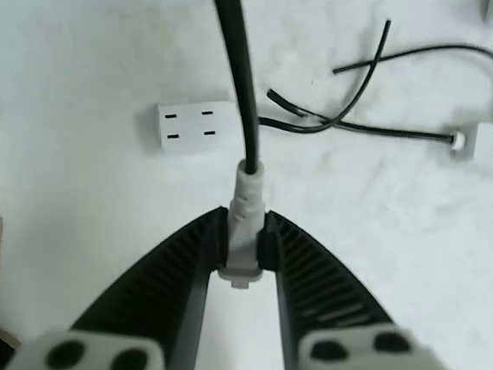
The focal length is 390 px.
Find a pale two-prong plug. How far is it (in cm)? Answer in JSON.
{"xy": [244, 224], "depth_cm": 12.5}
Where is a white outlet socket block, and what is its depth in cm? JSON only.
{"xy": [196, 125], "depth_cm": 24.0}
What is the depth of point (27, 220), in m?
0.24
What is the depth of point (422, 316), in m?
0.25
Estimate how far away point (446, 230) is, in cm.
25.6
